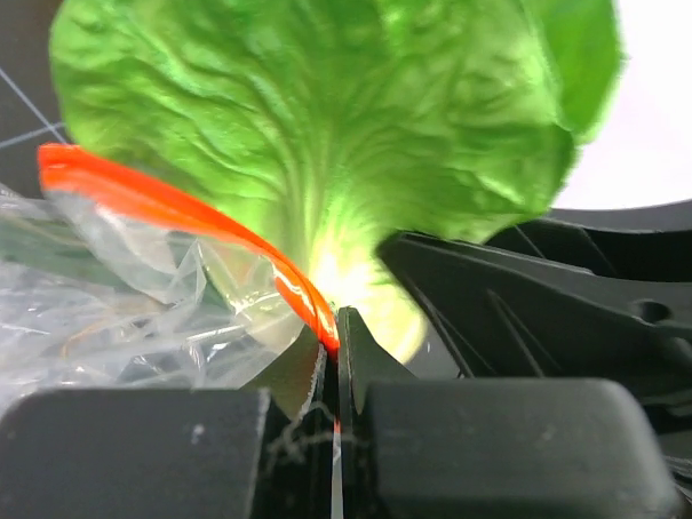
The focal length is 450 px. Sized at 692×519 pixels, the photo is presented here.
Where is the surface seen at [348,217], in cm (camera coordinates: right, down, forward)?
(0.1, -1.3, 13.9)

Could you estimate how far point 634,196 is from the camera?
0.625 metres

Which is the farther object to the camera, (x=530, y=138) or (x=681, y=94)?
(x=681, y=94)

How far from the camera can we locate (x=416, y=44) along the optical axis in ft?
0.345

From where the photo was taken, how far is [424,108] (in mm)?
113

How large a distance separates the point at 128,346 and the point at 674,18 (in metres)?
0.639

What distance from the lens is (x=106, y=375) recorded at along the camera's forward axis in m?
0.272

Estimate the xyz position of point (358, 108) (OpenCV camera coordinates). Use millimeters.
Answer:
(3, -40, 119)

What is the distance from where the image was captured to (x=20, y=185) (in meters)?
0.290

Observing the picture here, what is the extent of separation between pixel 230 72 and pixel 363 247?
0.213ft

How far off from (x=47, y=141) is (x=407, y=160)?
0.298 metres

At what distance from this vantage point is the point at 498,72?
0.102 m

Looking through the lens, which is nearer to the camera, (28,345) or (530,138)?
(530,138)

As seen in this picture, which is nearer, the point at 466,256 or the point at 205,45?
the point at 205,45

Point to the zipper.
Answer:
(174, 202)

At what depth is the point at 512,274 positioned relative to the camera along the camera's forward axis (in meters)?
0.138

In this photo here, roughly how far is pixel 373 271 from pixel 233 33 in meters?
0.084

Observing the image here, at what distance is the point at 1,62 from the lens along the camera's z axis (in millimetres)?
313
